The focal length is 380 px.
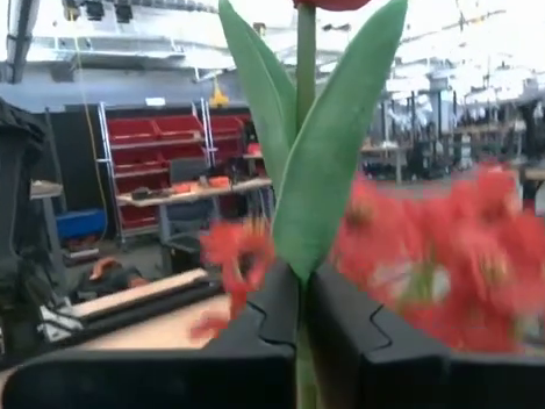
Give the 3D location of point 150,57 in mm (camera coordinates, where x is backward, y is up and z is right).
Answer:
(-4519, 1784, -1483)

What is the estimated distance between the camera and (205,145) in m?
4.245

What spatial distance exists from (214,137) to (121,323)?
375.8 centimetres

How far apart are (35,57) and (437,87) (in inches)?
183.86

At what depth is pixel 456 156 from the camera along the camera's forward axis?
466.2cm

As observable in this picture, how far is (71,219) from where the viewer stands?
3512 millimetres

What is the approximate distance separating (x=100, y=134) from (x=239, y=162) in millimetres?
1491

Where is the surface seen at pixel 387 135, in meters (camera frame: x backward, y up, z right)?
(-5.017, 0.919, 1.527)

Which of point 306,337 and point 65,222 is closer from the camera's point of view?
point 306,337

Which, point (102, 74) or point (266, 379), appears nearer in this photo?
point (266, 379)

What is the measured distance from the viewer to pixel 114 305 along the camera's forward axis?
73.8 centimetres

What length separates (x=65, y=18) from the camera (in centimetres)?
388.7

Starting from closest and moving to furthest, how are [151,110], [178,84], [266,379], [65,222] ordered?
[266,379] < [65,222] < [151,110] < [178,84]

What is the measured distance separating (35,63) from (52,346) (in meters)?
4.514

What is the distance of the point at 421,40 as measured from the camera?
4.593 metres

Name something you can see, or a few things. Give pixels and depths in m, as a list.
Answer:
- red tulip [301, 169]: 0.103 m

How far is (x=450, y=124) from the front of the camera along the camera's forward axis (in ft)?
15.216

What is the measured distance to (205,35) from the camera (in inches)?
178.87
